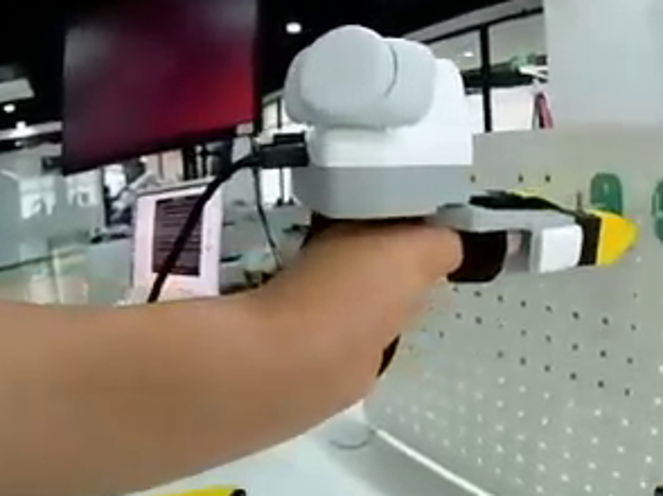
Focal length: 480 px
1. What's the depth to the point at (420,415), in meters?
~0.514 m
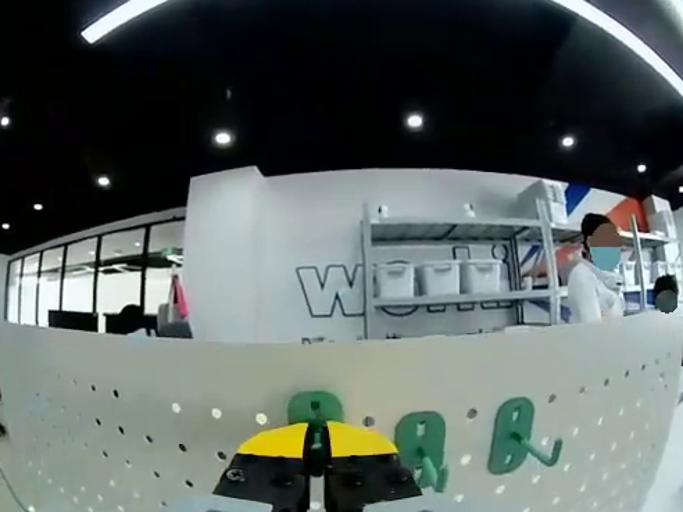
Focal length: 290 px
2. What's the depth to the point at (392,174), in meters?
~2.802 m
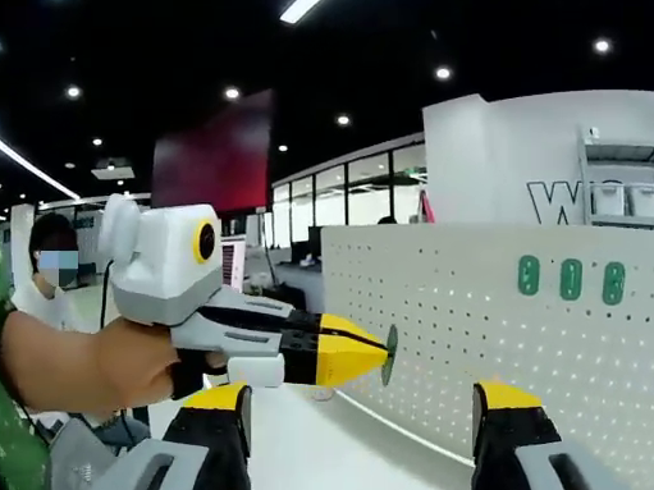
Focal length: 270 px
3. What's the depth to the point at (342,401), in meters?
~0.517 m
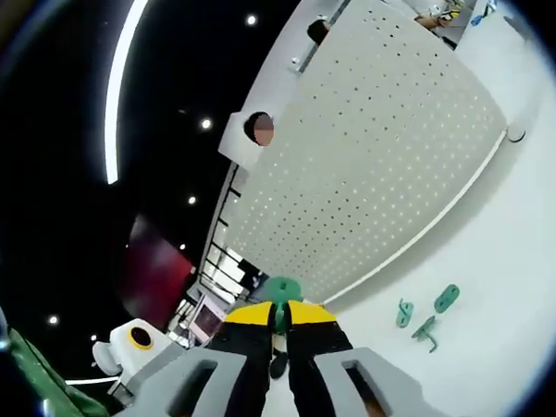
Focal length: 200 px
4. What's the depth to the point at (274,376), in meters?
~0.411 m
